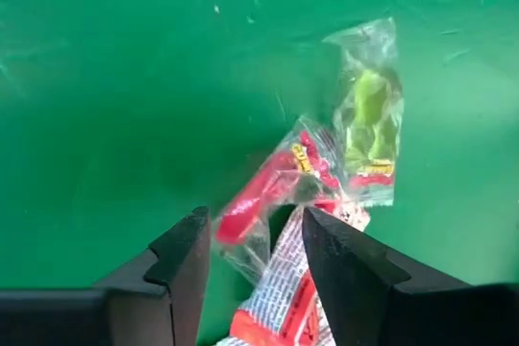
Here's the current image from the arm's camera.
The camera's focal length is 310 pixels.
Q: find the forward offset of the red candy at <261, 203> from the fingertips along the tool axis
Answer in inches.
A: About 0.6 inches
